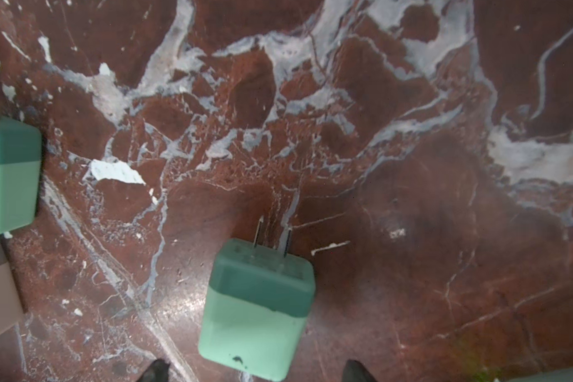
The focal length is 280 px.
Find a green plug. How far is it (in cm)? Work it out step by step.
Position in the image: (261, 289)
Edges: (209, 280), (308, 313)
Size in pixels = sqrt((308 - 209)^2 + (313 - 280)^2) = 104 px
True size ≈ 4.0 cm
Depth = focal length * true size / size in pixels = 280 * 4.0 / 104 = 10.8 cm
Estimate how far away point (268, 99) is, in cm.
11.8
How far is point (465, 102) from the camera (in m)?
0.109
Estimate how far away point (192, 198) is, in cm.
13.2
